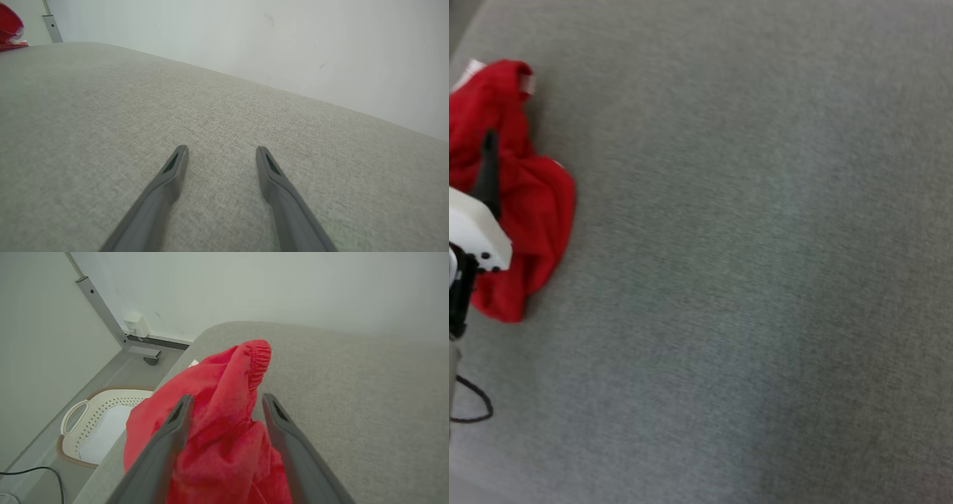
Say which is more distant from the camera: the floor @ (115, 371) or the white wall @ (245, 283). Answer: floor
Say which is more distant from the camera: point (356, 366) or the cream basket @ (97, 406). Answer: cream basket @ (97, 406)
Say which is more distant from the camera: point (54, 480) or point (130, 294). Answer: point (130, 294)
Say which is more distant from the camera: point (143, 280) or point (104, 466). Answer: point (143, 280)
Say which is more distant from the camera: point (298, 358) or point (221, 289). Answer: point (221, 289)
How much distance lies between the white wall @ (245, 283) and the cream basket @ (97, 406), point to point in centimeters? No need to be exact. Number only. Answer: 61
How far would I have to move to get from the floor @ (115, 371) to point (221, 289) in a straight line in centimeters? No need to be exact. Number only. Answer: 65
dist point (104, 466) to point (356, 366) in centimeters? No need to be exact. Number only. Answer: 32
